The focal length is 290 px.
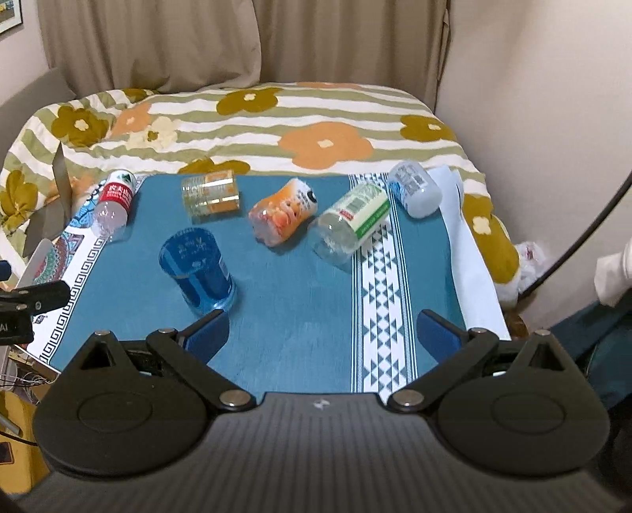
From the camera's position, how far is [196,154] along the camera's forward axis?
87.5 centimetres

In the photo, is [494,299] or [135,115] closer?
[494,299]

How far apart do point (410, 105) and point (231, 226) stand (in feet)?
3.436

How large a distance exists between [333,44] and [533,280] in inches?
50.87

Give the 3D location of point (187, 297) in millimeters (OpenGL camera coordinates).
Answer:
(-141, -55, -288)

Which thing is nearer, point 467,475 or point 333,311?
point 467,475

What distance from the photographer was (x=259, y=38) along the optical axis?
104.9 cm

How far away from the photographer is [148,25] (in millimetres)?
1023

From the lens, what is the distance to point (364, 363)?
0.286m

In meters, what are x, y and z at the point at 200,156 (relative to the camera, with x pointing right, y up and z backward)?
(-0.384, 0.289, -0.866)

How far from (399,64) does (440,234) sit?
1196 mm

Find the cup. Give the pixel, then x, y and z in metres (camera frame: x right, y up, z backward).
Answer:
[196,271], at (-0.115, -0.024, -0.258)

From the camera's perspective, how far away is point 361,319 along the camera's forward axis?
32.0 cm

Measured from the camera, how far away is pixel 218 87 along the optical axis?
1.244m

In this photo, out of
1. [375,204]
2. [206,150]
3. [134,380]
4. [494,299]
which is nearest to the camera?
[134,380]

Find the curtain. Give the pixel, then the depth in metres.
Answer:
(158, 43), 1.128 metres

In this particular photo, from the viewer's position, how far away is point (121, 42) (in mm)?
1058

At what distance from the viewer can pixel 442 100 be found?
1.138 metres

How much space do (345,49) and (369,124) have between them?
562 millimetres
